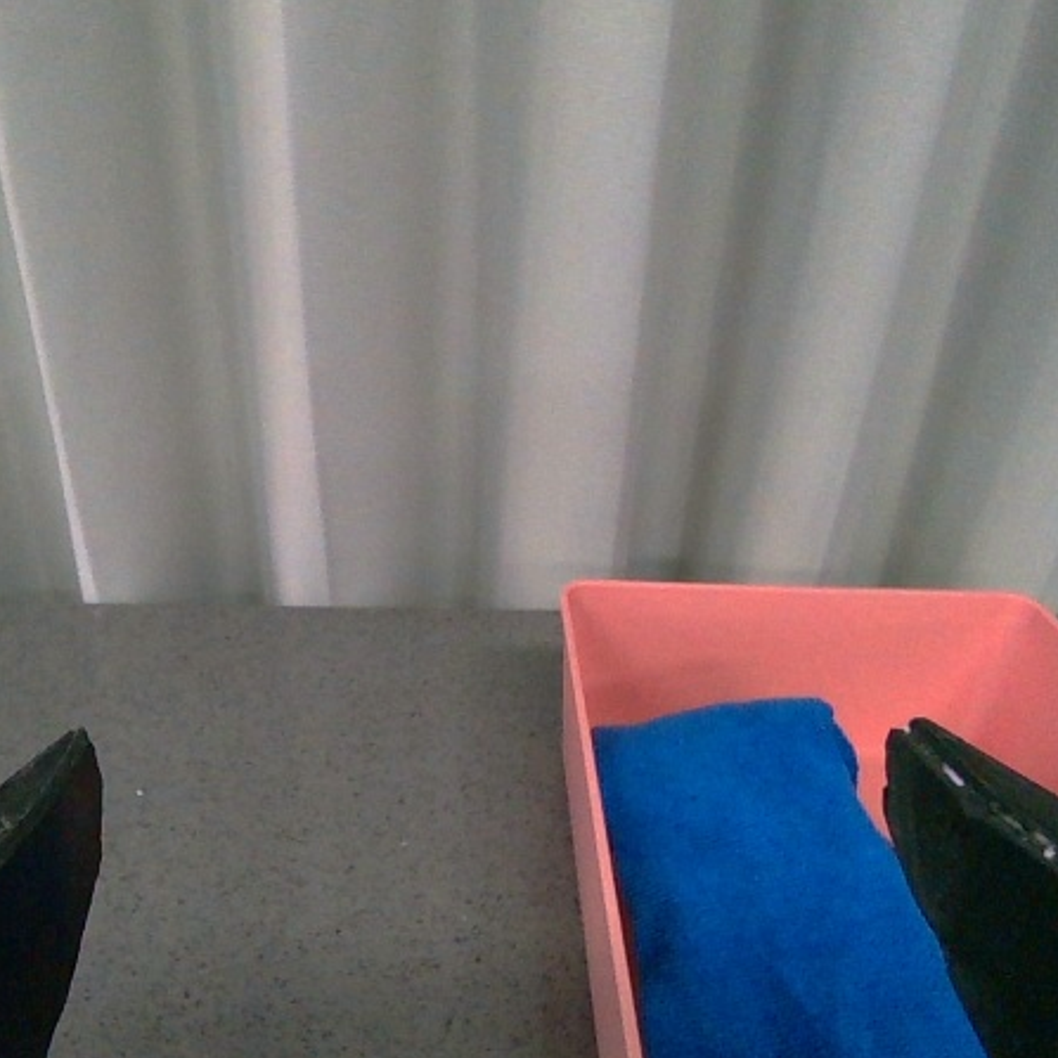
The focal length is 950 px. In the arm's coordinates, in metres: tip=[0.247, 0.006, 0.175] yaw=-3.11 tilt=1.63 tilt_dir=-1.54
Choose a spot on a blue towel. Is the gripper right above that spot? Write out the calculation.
Blue towel: pixel (772, 895)
Spot straight below the gripper: below the picture
Offset right in the picture: about 0.128 m
Offset up in the picture: about 0.173 m
Picture right, in the arm's axes = (cos(yaw), sin(yaw)) = (cos(-3.11), sin(-3.11)) = (-1.000, -0.032)
Picture up, in the arm's axes = (-sin(yaw), cos(yaw)) = (0.032, -1.000)
Move = offset right * picture right + offset up * picture up = 0.128 * (-1.000, -0.032) + 0.173 * (0.032, -1.000) = (-0.122, -0.177) m
Goal = tip + move = (0.247, 0.006) + (-0.122, -0.177) = (0.125, -0.171) m
Distance to move = sqrt((-0.122)^2 + (-0.177)^2) = 0.215 m
Lined up (within 0.02 m)? 0.215 >= 0.02, so no
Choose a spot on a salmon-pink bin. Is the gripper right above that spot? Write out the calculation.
Salmon-pink bin: pixel (585, 744)
Spot straight below the gripper: below the picture
Offset right in the picture: about 0.066 m
Offset up in the picture: about 0.232 m
Picture right, in the arm's axes = (cos(yaw), sin(yaw)) = (cos(-3.11), sin(-3.11)) = (-1.000, -0.032)
Picture up, in the arm's axes = (-sin(yaw), cos(yaw)) = (0.032, -1.000)
Move = offset right * picture right + offset up * picture up = 0.066 * (-1.000, -0.032) + 0.232 * (0.032, -1.000) = (-0.059, -0.234) m
Goal = tip + move = (0.247, 0.006) + (-0.059, -0.234) = (0.188, -0.228) m
Distance to move = sqrt((-0.059)^2 + (-0.234)^2) = 0.241 m
Lined up (within 0.02 m)? 0.241 >= 0.02, so no
